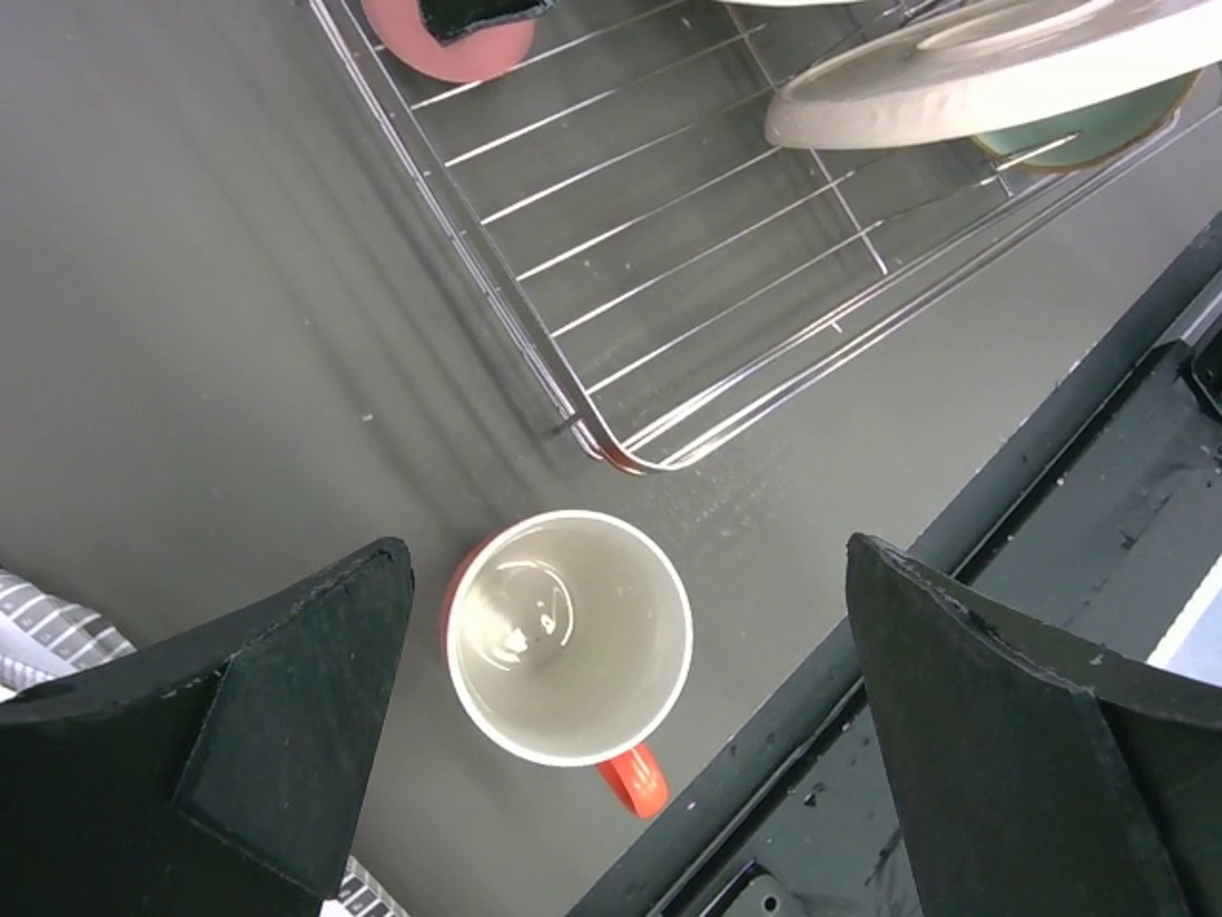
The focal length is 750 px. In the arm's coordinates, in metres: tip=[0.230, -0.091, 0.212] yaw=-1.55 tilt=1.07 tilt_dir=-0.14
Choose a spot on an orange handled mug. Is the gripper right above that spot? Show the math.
Orange handled mug: at (566, 631)
Spot straight below the gripper: (508, 577)
Error right in the image: about 0.027 m
Error up in the image: about -0.024 m
Image right, in the arm's axes = (cos(yaw), sin(yaw)) = (cos(-1.55), sin(-1.55)) = (0.021, -1.000)
Image up, in the arm's axes = (-sin(yaw), cos(yaw)) = (1.000, 0.021)
Move = error right * image right + error up * image up = 0.027 * (0.021, -1.000) + (-0.024) * (1.000, 0.021) = (-0.023, -0.028) m
New position = tip + move = (0.230, -0.091) + (-0.023, -0.028) = (0.207, -0.119) m
Length of the move = sqrt((-0.023)^2 + (-0.028)^2) = 0.036 m
Lined up (within 0.02 m)? 0.036 >= 0.02, so no
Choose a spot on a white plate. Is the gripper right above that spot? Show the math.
White plate: at (995, 65)
Spot straight below the gripper: (508, 577)
Error right in the image: about 0.138 m
Error up in the image: about 0.165 m
Image right, in the arm's axes = (cos(yaw), sin(yaw)) = (cos(-1.55), sin(-1.55)) = (0.021, -1.000)
Image up, in the arm's axes = (-sin(yaw), cos(yaw)) = (1.000, 0.021)
Move = error right * image right + error up * image up = 0.138 * (0.021, -1.000) + 0.165 * (1.000, 0.021) = (0.168, -0.135) m
New position = tip + move = (0.230, -0.091) + (0.168, -0.135) = (0.398, -0.226) m
Length of the move = sqrt(0.168^2 + (-0.135)^2) = 0.216 m
Lined up (within 0.02 m)? 0.216 >= 0.02, so no
